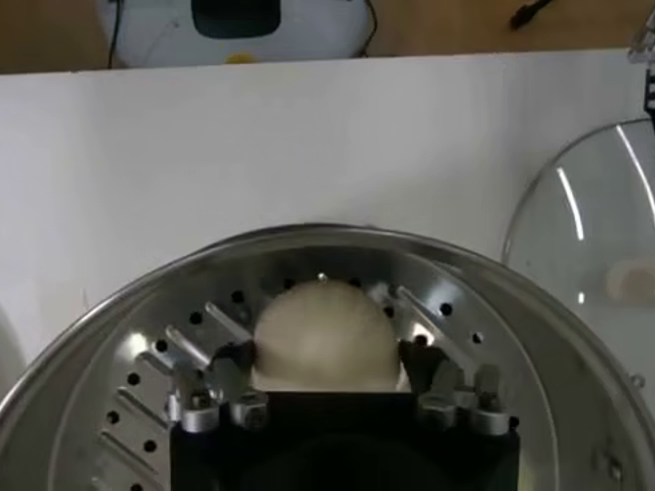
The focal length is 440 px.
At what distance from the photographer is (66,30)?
1.02 meters

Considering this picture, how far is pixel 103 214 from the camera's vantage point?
357mm

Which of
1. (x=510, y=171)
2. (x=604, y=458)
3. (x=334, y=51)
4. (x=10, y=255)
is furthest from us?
(x=334, y=51)

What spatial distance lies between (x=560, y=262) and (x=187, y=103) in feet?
1.18

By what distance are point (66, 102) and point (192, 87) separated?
10.4 centimetres

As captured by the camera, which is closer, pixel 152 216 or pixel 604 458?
pixel 604 458

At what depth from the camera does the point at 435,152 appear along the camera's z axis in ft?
1.30

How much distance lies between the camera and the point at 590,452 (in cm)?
22.5

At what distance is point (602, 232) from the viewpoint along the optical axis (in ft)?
1.34

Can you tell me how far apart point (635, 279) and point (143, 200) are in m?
0.43

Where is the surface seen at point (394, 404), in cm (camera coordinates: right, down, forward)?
(2.4, 5.7, 15.7)

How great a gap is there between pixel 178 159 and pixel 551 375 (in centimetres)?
31.1

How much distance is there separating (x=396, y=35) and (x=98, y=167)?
998mm

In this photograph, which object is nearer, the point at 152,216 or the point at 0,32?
the point at 152,216

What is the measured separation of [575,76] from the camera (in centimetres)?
41.7

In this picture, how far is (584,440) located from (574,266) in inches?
8.63

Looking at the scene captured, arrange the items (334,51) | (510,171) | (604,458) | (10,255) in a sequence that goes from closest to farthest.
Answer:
(604,458) < (10,255) < (510,171) < (334,51)

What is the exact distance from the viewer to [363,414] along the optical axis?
0.502 ft

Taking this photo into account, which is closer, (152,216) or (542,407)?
(542,407)

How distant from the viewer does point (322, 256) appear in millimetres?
231

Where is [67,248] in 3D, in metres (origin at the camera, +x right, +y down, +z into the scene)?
(-0.217, 0.003, 0.353)

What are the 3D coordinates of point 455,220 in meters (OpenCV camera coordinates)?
(0.113, -0.022, 0.393)

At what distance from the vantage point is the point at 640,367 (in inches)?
16.59
